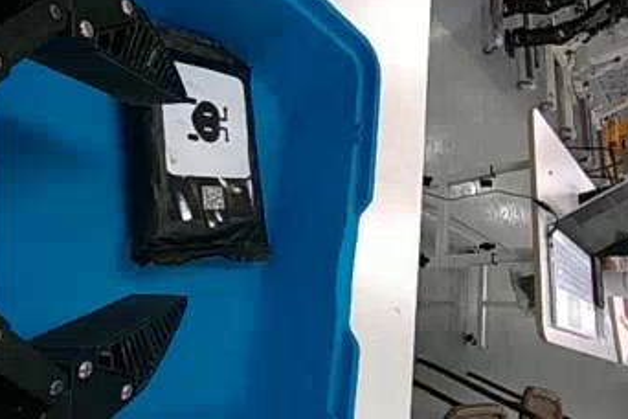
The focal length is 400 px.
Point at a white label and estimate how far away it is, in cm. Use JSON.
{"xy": [206, 138], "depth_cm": 23.4}
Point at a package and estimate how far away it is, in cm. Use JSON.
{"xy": [199, 215], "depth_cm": 22.3}
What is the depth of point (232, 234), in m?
0.24
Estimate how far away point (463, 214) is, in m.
2.30
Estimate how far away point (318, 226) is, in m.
0.27
